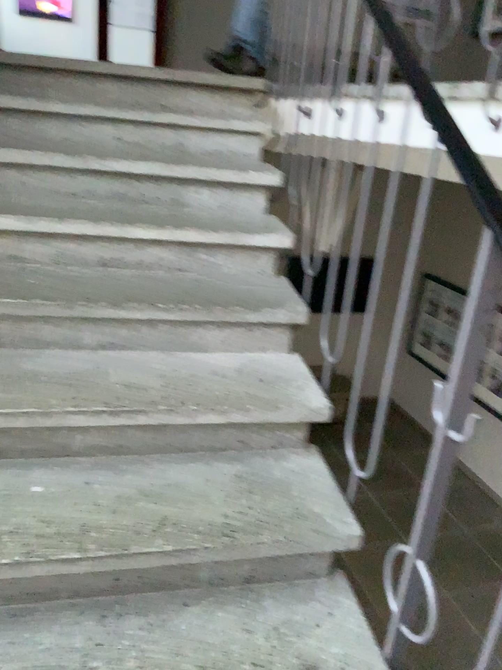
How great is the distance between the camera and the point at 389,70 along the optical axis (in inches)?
86.8

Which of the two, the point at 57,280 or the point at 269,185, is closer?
the point at 57,280

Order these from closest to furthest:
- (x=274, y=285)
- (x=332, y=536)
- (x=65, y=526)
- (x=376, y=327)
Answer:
(x=65, y=526) < (x=332, y=536) < (x=376, y=327) < (x=274, y=285)

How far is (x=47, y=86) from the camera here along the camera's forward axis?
7.93 ft

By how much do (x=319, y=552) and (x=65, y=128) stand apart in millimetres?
1859

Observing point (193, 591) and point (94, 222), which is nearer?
point (193, 591)

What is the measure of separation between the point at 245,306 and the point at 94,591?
0.87 meters

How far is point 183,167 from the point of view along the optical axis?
6.83 ft

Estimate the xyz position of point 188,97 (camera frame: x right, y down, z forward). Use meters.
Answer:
(-0.28, -1.03, 2.48)

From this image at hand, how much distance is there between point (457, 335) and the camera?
911 mm

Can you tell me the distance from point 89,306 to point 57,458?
0.44 metres

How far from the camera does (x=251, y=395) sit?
148 centimetres

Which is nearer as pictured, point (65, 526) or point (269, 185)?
point (65, 526)

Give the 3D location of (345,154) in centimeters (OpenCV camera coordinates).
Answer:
(45, -83, 266)

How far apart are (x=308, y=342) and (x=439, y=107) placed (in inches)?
34.1

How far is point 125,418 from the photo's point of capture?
136 cm

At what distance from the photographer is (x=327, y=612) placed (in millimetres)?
1263

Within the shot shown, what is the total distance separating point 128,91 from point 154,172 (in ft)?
2.27

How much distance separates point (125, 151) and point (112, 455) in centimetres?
131

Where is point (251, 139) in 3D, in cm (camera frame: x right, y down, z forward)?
(0, -79, 234)

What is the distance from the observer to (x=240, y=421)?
1.42m

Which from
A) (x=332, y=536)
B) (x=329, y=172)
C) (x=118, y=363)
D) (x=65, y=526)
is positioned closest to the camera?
(x=65, y=526)

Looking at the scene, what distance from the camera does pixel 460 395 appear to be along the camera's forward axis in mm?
965
